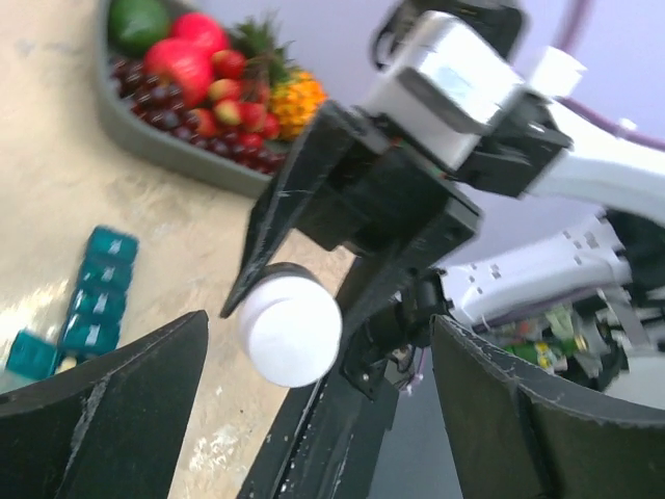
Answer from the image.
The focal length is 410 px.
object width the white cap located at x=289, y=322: 0.045 meters
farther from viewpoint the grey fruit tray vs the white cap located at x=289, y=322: the grey fruit tray
